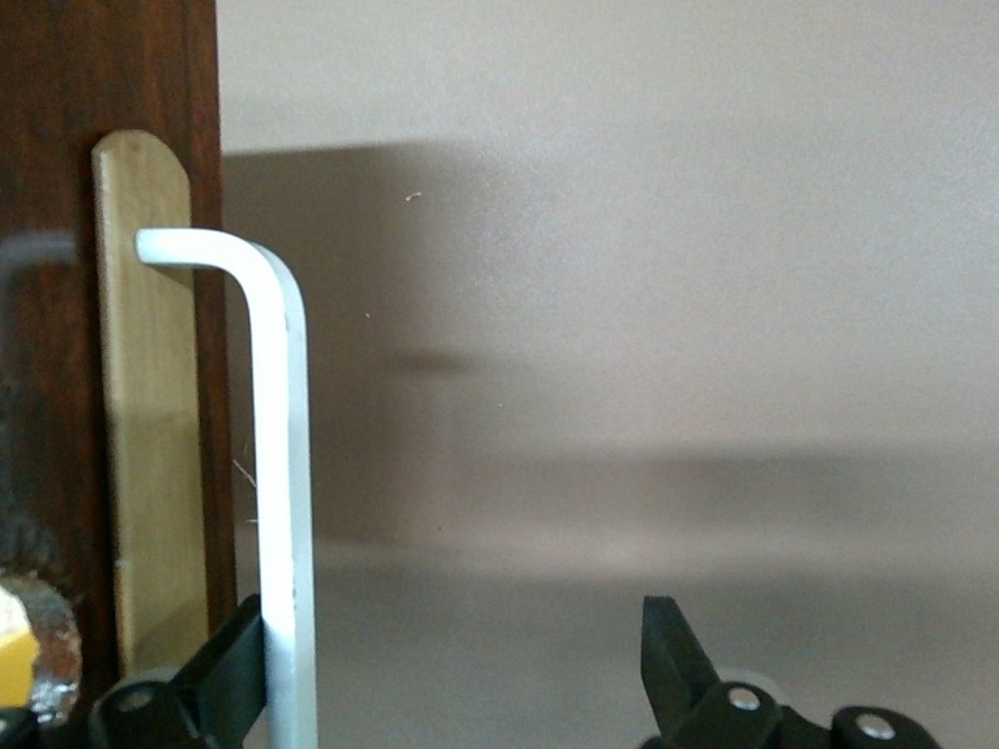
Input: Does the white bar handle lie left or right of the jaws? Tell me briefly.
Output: Left, no doubt.
